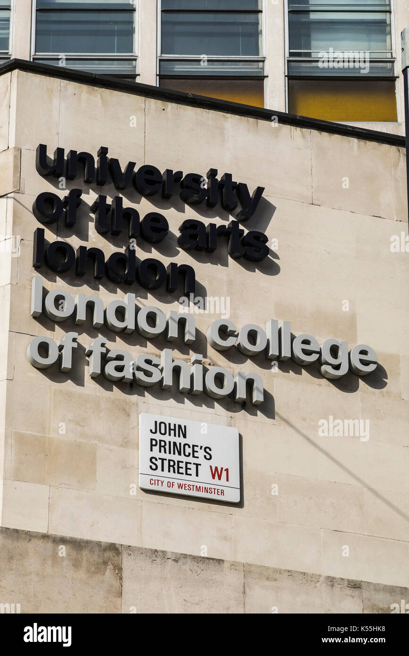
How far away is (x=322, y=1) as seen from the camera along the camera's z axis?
3123 cm

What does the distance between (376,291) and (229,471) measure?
208 inches

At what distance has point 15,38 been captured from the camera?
29812 mm

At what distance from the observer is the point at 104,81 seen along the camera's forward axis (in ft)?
92.0

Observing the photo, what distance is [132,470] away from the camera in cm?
2520

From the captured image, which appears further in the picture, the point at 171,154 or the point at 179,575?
the point at 171,154

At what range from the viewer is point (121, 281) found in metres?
26.6

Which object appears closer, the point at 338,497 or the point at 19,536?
the point at 19,536

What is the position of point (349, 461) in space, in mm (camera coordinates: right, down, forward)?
(2758, 2542, 26844)

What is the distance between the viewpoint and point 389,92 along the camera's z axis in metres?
30.7

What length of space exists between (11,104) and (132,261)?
155 inches

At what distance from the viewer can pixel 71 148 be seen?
27.5 metres

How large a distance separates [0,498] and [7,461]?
676 millimetres

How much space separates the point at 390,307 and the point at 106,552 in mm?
8866

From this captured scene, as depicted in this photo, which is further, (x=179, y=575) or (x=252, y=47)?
(x=252, y=47)

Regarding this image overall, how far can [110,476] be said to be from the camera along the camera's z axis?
25.0 meters

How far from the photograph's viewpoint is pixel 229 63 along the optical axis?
30.3 m

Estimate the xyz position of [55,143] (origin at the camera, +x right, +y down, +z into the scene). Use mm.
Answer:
(-2893, -3581, 27359)

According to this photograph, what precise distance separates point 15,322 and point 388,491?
7770mm

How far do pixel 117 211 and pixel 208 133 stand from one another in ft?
9.48

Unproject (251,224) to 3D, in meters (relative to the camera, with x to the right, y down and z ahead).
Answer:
(0.94, -2.07, 28.25)
